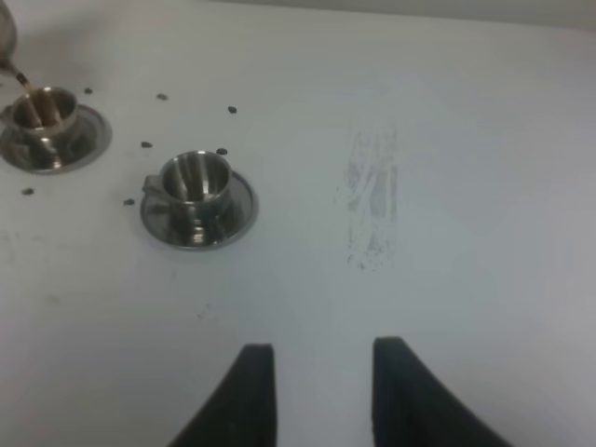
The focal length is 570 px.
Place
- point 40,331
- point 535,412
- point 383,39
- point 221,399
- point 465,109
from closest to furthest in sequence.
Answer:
point 221,399 < point 535,412 < point 40,331 < point 465,109 < point 383,39

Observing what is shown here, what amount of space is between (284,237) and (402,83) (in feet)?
0.813

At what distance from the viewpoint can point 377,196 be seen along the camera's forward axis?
1.645ft

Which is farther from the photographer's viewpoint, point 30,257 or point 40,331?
point 30,257

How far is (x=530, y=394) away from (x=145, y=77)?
18.70 inches

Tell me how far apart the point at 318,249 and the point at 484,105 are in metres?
0.258

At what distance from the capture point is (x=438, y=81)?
2.012 ft

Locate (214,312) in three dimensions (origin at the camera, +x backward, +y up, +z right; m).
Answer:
(-0.421, -0.065, -0.063)

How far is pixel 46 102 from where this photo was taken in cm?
52.2

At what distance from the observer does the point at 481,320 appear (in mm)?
421

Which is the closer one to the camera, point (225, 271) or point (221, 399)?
point (221, 399)

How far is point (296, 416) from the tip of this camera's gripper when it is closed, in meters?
0.268

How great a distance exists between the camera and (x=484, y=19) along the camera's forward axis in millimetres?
696

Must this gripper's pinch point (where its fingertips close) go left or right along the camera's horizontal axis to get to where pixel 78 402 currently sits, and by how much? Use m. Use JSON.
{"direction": "left", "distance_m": 0.147}

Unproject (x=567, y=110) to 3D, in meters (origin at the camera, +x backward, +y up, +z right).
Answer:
(-0.585, 0.117, 0.273)

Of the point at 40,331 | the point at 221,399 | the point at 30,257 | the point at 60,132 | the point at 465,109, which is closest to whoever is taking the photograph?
the point at 221,399

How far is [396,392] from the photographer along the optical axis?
95mm

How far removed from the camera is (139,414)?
0.369 metres

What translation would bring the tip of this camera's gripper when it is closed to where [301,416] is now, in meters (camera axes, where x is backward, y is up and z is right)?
(-0.250, -0.095, -0.002)

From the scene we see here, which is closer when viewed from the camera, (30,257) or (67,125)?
(30,257)

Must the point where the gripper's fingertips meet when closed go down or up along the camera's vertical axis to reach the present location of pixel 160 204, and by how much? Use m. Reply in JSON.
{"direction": "up", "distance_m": 0.047}

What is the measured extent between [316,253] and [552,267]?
18.8 cm

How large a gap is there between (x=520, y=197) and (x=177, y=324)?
31.2 centimetres

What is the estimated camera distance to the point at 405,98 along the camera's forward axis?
0.594 m

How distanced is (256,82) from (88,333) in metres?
0.322

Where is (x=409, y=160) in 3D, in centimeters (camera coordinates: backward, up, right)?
(-53.2, 6.0, 10.2)

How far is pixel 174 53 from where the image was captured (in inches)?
25.12
